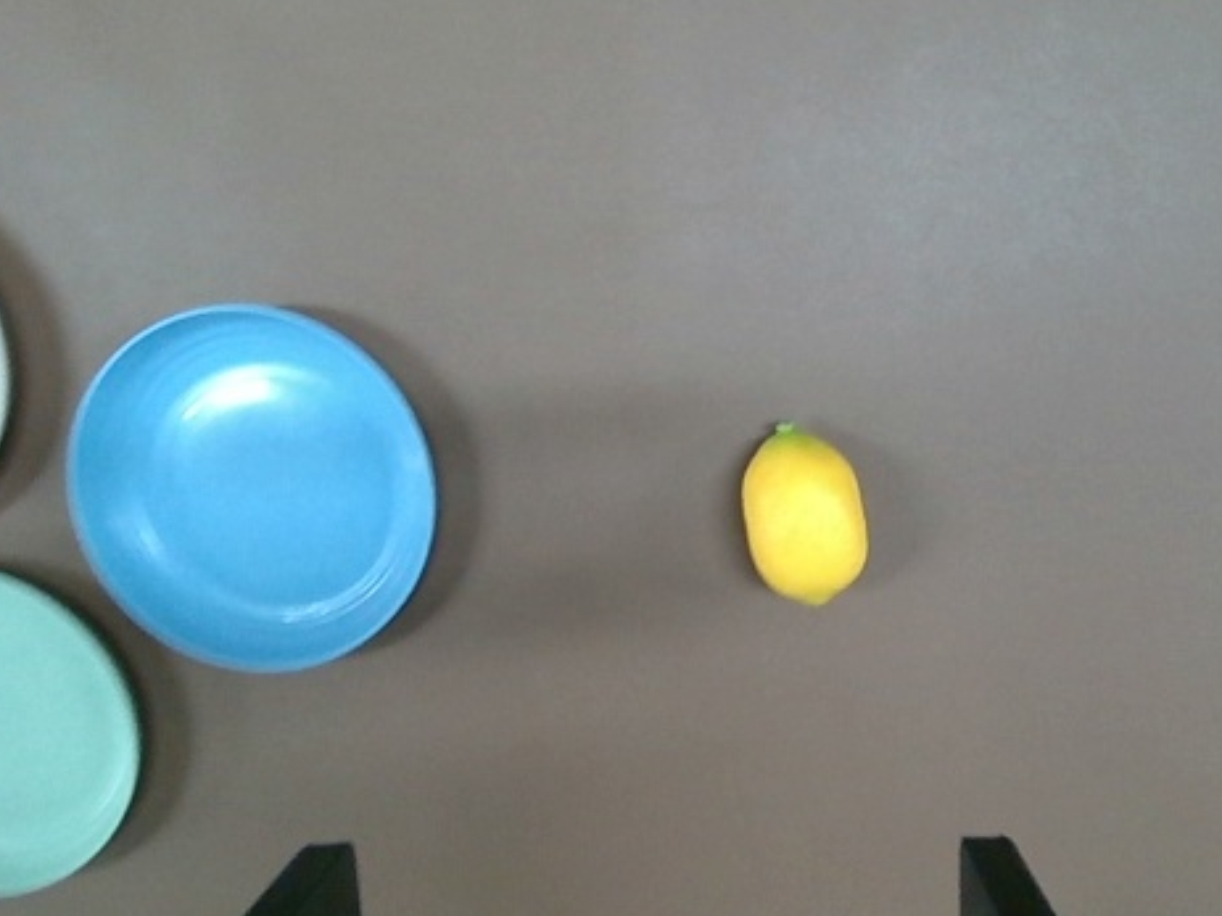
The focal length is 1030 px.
| the lemon measured width | 6 cm |
| the blue plate at (252,476) measured width | 20 cm |
| longest side of the lemon | 9 cm |
| the lemon at (808,542) ↔ the blue plate at (252,476) distance | 31 cm |
